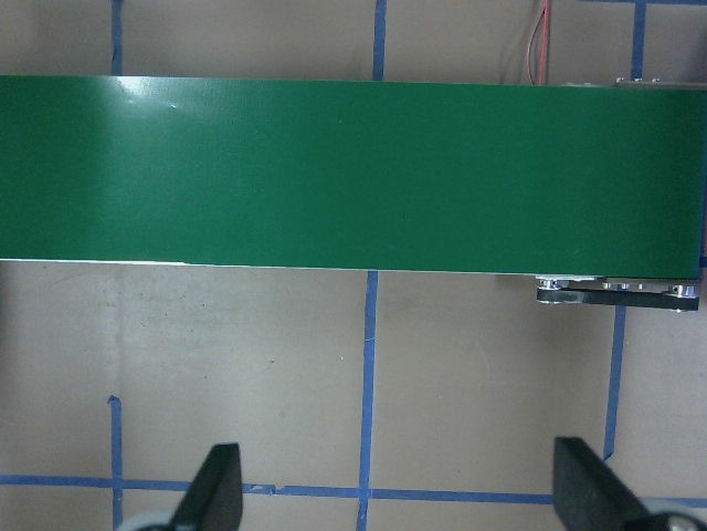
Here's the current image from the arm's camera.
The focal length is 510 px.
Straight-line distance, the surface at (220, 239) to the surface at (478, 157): 8.5 inches.
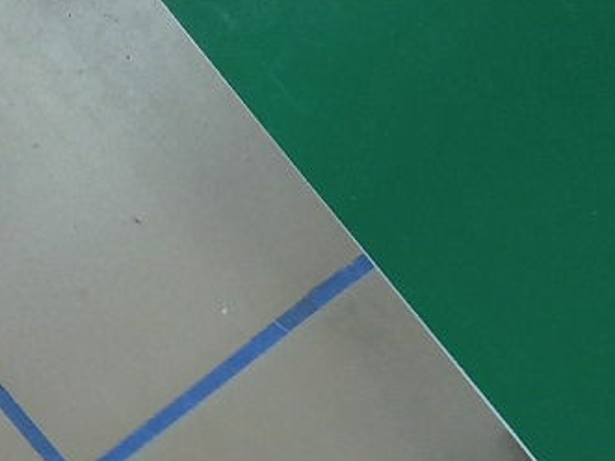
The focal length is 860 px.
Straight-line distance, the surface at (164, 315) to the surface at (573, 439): 8.9 inches.
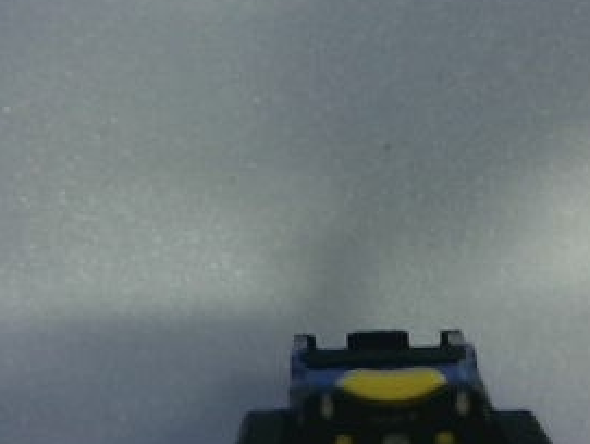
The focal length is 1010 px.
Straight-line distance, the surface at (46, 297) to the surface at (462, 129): 3.3 inches.
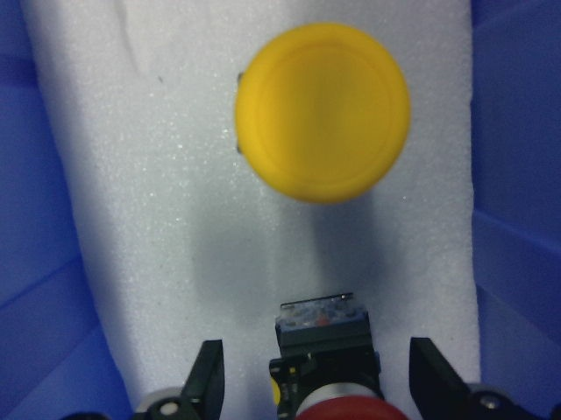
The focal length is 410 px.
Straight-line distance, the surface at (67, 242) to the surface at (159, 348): 2.4 inches.
